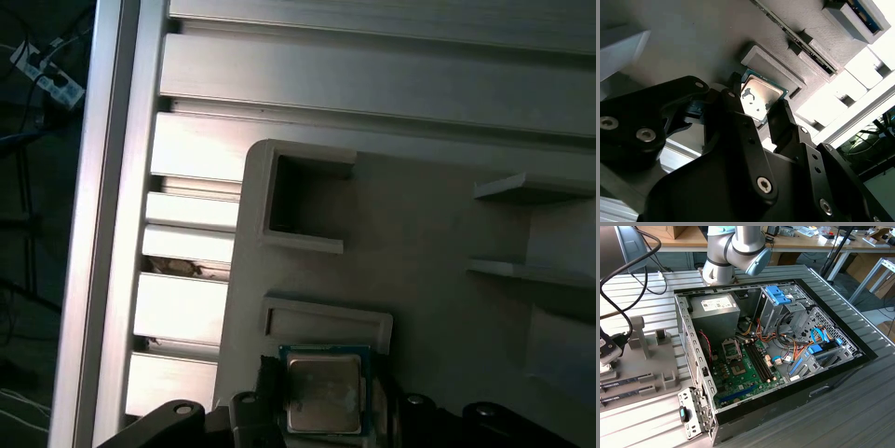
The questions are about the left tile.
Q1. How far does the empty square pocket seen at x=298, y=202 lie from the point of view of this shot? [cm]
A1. I'd estimate 17.2 cm.

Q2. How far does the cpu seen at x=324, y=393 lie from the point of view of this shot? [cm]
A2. I'd estimate 13.8 cm.

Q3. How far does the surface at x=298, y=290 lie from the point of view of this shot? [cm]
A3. I'd estimate 17.2 cm.

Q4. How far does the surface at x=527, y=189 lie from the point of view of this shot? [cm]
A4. I'd estimate 13.7 cm.

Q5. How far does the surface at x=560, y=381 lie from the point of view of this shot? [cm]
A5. I'd estimate 15.0 cm.

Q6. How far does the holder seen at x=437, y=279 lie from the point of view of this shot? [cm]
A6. I'd estimate 17.0 cm.

